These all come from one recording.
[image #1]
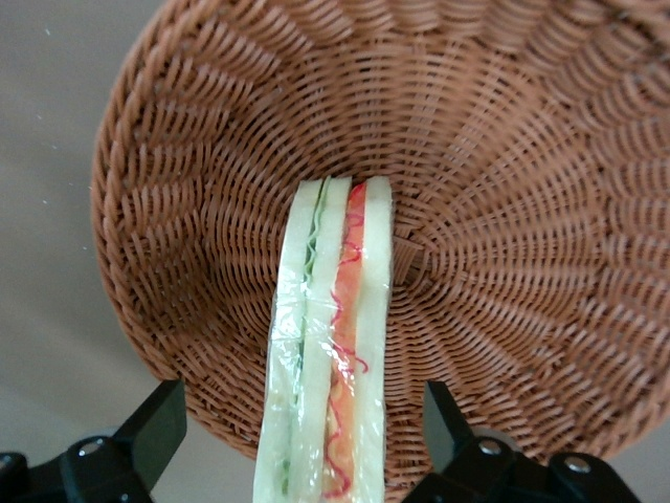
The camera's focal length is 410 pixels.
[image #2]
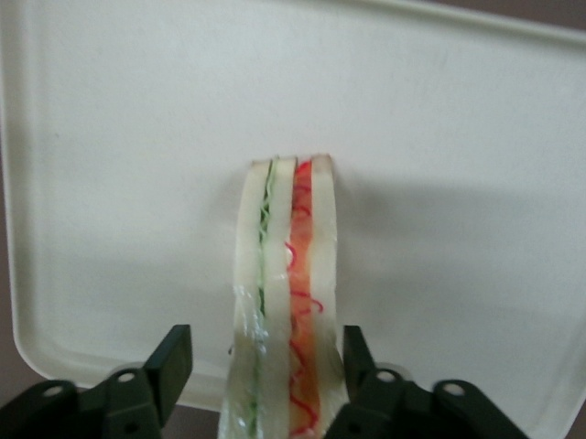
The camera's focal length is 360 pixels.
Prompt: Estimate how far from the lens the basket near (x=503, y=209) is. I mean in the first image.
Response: 0.205 metres

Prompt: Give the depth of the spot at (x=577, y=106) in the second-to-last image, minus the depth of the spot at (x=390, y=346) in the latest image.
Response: -0.052 metres

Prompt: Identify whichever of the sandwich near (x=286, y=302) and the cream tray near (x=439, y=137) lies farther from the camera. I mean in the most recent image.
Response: the cream tray

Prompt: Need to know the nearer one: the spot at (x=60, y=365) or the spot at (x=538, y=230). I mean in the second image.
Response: the spot at (x=538, y=230)

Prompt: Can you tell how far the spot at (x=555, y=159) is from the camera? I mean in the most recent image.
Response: 0.195 metres

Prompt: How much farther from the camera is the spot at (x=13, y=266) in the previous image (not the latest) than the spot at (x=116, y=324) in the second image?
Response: 0.038 metres

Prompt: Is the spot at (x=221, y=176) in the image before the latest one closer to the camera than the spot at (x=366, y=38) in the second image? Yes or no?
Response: no

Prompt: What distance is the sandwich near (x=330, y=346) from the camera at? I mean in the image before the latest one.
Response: 0.167 metres

